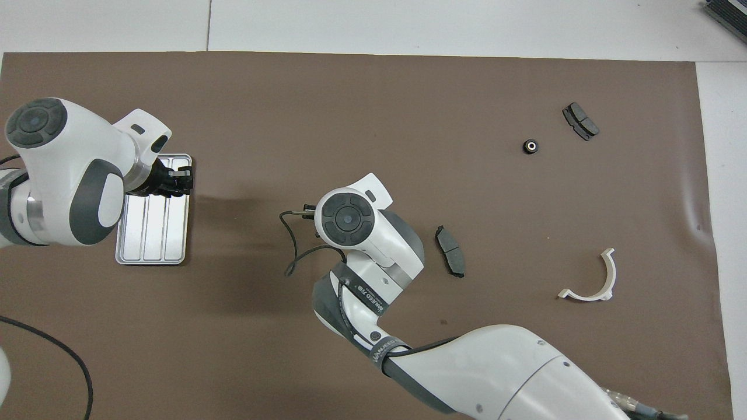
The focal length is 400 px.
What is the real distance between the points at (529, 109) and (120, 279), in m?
0.973
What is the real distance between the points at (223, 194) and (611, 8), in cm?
101.7
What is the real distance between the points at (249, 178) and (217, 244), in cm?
15.8
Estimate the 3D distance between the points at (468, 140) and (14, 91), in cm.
105.2
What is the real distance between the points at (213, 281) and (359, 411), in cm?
40.9
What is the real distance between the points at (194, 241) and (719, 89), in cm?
123.8
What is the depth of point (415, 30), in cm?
94.3
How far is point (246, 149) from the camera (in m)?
0.896
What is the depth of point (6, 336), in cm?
82.2
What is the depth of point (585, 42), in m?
0.942
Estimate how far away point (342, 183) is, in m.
0.890
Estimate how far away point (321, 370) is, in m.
0.831
